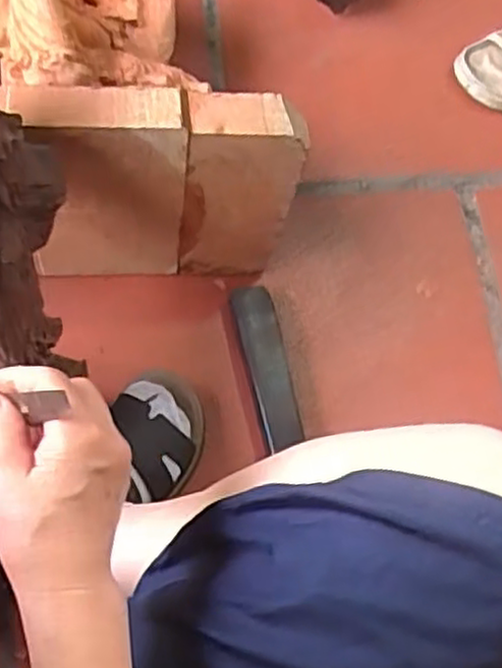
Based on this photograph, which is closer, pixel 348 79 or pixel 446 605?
pixel 446 605

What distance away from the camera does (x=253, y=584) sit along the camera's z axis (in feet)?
1.253

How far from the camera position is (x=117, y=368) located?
2.469 feet

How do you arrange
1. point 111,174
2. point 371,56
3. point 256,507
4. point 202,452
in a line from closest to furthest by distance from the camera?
point 256,507
point 111,174
point 202,452
point 371,56

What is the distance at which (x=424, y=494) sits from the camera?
0.367 meters

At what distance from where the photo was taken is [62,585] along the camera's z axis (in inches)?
13.07

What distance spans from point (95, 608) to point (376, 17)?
795mm

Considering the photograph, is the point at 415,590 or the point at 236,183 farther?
the point at 236,183

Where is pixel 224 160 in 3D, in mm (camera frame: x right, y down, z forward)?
(-22, -140, 605)

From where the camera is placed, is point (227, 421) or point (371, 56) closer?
point (227, 421)

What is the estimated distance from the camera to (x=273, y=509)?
0.394 meters

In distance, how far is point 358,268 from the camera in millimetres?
802

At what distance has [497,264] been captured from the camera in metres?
0.831

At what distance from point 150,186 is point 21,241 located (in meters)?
0.131

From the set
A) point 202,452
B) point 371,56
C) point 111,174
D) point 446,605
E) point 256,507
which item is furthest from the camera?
point 371,56

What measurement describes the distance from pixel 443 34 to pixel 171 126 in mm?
499

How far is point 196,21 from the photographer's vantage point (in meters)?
0.919

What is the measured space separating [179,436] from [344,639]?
344mm

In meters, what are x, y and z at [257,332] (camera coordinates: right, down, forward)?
(0.005, 0.000, 0.745)

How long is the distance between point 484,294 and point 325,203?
196 mm

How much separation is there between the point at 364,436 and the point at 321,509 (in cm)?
7.5

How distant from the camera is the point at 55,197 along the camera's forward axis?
563 mm

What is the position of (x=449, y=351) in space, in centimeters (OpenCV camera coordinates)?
(20.6, 1.9, 79.1)
